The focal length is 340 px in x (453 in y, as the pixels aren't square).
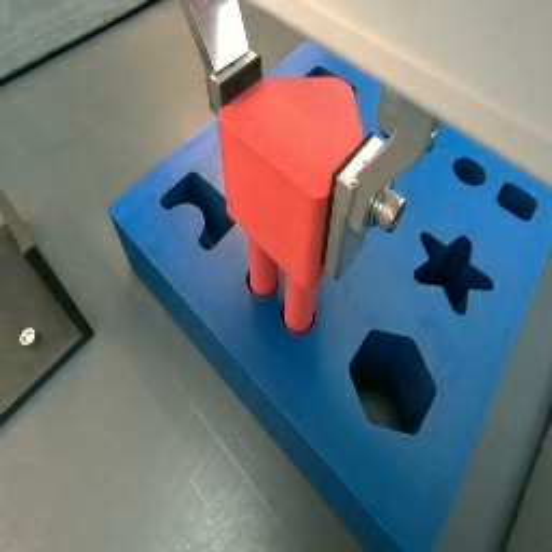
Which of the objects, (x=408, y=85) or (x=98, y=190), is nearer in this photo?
(x=408, y=85)

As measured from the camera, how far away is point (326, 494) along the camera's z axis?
17.4cm

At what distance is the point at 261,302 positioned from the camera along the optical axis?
0.186m

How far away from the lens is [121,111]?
1.131 ft

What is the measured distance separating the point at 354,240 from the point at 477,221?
0.435 feet

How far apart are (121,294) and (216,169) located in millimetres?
98

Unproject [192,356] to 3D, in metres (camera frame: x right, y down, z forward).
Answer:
(-0.051, 0.040, 0.224)

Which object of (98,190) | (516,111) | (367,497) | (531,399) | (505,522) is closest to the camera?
(516,111)

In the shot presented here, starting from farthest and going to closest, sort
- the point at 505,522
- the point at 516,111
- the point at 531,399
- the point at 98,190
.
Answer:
the point at 98,190, the point at 531,399, the point at 505,522, the point at 516,111

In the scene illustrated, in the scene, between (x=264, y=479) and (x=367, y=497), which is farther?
(x=264, y=479)

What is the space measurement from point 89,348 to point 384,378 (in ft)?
0.638

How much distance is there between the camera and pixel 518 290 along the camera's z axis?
0.190 meters

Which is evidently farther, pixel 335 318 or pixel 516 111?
pixel 335 318

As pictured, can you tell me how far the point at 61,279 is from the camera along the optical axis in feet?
0.825

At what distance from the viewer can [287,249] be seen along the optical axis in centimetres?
13.5

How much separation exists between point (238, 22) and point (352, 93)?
5.0 centimetres

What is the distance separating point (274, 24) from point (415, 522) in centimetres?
43.3

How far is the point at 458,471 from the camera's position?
5.79 inches

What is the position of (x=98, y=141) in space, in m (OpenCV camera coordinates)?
(-0.166, -0.098, 0.324)

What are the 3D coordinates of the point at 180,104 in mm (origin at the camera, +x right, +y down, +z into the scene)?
(-94, -134, 350)

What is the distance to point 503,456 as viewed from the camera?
0.193 m

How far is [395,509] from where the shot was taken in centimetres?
14.0

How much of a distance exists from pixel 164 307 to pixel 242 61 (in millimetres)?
145
